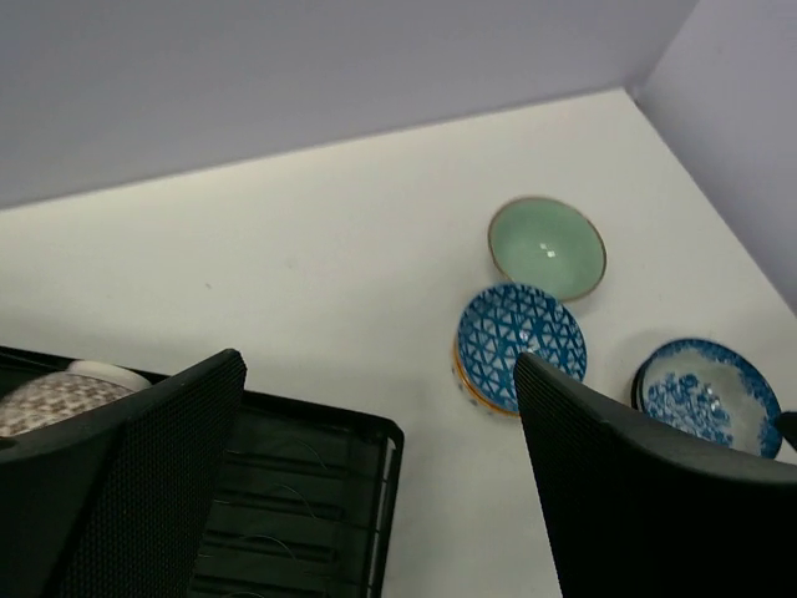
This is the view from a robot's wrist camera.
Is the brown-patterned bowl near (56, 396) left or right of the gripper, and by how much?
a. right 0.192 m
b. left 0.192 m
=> b
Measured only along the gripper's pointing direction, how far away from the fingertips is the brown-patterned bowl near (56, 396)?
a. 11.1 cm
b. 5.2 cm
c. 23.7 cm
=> b
